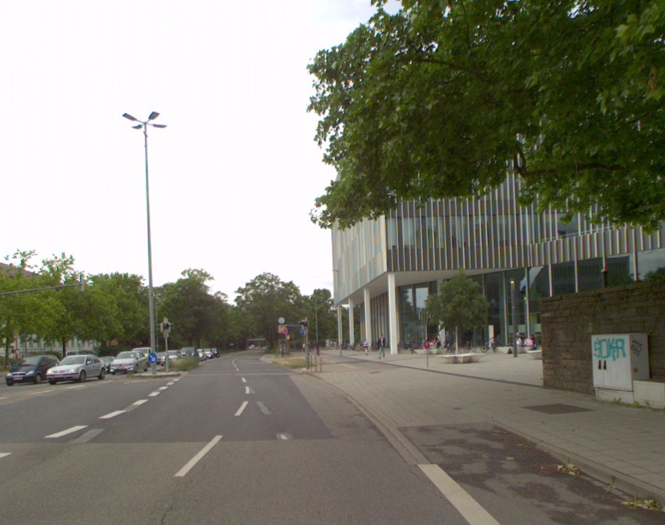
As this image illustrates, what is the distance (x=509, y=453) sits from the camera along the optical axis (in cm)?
706

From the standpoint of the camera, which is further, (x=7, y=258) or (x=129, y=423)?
(x=7, y=258)

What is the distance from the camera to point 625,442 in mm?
7062

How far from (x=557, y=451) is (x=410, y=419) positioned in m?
3.52

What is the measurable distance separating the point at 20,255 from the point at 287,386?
3780 centimetres

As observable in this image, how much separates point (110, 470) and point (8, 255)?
4809 cm

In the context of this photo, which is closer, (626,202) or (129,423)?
(129,423)

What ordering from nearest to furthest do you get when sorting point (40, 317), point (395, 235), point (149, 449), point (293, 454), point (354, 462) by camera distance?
point (354, 462) < point (293, 454) < point (149, 449) < point (40, 317) < point (395, 235)

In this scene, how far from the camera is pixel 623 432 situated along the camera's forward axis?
7766 millimetres

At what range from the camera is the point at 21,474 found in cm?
592

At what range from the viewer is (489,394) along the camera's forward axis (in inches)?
519

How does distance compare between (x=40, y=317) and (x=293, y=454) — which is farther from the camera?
(x=40, y=317)

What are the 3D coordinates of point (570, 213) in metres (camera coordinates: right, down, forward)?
(8.00, -1.51, 19.41)

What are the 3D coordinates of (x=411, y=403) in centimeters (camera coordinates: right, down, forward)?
(183, 333, 1256)

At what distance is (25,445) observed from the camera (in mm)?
7846

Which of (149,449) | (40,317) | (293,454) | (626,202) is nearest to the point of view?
(293,454)

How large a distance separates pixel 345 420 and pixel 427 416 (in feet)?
5.31

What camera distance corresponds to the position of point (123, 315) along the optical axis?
234 feet

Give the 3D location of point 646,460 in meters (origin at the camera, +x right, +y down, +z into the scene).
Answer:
(3.54, 2.23, 6.11)

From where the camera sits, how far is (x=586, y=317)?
12.6 metres

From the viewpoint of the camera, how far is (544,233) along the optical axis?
56704 mm

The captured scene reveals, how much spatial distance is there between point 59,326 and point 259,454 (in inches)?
2187

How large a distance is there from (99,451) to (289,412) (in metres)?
5.17
